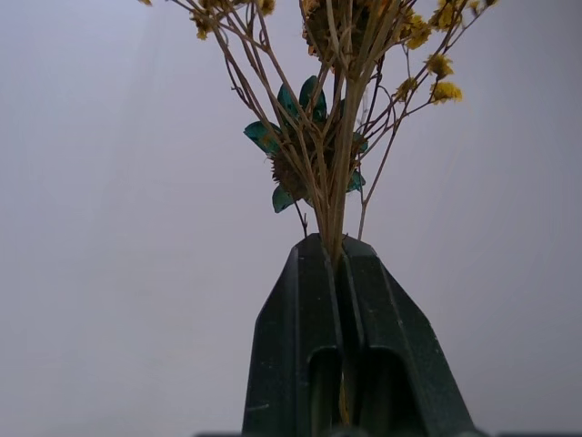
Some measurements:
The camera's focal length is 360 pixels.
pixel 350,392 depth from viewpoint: 7.0 centimetres
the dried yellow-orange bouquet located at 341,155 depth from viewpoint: 9.4 centimetres
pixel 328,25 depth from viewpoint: 9.1 centimetres
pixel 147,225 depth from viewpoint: 49.4 centimetres
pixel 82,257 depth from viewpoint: 45.7 centimetres
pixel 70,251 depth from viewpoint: 45.0 centimetres
